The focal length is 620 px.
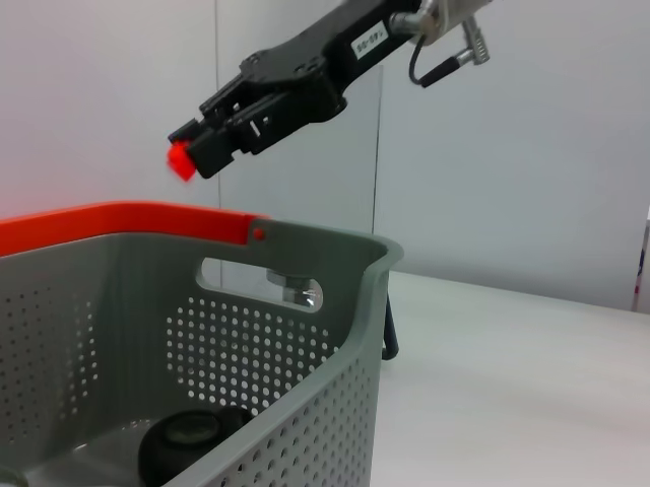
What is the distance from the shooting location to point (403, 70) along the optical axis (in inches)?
37.11

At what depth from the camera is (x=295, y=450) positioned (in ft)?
0.93

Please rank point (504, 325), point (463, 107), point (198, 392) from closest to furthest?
point (198, 392) → point (504, 325) → point (463, 107)

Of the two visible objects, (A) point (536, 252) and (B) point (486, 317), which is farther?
(A) point (536, 252)

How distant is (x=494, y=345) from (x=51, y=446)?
47.5cm

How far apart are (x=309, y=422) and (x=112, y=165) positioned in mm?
315

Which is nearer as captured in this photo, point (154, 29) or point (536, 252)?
point (154, 29)

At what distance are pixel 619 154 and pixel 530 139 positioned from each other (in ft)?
0.38

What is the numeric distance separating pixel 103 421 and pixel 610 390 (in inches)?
18.86

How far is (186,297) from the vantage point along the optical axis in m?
0.49

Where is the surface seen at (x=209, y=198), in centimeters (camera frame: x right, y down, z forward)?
(-11.1, -5.1, 63.4)

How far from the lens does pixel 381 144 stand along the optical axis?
0.98 metres

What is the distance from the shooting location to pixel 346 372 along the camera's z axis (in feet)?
1.08

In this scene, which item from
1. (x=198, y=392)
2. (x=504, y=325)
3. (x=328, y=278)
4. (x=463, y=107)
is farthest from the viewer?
(x=463, y=107)

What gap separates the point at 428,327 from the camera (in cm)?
76.8

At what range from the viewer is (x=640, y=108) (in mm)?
833

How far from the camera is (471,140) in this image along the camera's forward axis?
928 millimetres

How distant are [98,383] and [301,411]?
0.27 m

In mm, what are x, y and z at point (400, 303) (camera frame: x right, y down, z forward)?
(112, 77, 843)

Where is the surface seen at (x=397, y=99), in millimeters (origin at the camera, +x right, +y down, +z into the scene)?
(122, -229, 957)

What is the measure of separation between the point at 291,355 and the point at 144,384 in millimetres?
140

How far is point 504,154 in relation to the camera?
3.002 ft

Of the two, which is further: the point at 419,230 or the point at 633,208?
the point at 419,230
